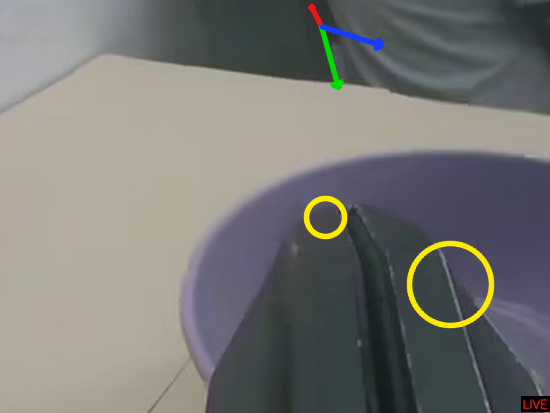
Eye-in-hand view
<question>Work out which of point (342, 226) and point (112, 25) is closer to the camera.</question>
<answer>Point (342, 226)</answer>
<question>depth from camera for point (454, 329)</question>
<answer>67 mm</answer>
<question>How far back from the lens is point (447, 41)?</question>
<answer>890 mm</answer>
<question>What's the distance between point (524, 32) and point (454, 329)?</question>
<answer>895 mm</answer>
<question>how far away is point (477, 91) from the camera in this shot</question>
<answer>904 mm</answer>
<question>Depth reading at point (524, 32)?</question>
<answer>874 mm</answer>
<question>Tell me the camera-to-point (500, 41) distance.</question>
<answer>877 mm</answer>
